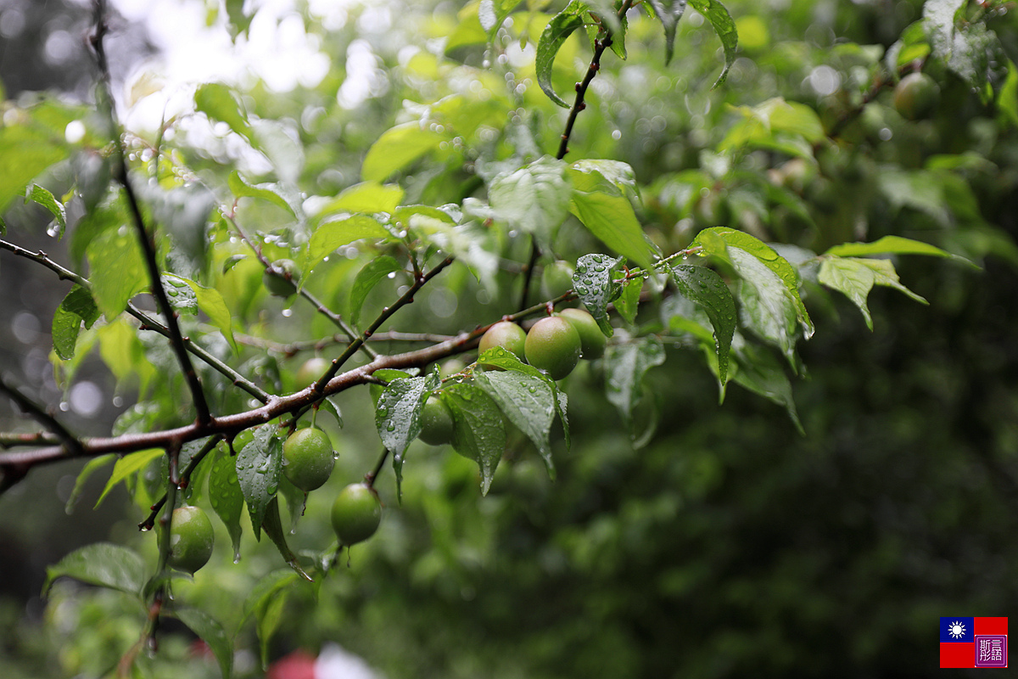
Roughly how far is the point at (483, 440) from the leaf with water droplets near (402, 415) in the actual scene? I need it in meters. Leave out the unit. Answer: 0.043
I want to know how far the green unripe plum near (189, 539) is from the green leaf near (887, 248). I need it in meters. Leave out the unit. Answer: 0.397
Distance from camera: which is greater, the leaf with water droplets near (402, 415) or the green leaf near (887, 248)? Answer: green leaf
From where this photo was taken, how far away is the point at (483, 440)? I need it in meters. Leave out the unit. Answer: 0.323
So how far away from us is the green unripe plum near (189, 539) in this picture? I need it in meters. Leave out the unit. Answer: 0.319
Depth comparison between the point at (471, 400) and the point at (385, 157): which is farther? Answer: point at (385, 157)
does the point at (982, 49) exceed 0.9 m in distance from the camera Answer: No
